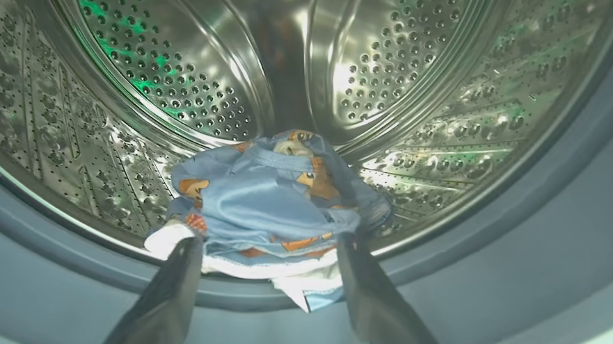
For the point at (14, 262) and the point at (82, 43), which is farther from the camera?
the point at (82, 43)
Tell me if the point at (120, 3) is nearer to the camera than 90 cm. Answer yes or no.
yes
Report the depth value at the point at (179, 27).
approximately 42.8 cm
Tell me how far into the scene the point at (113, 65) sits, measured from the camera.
approximately 43.5 cm
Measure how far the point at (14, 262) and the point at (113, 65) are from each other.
approximately 35.5 cm
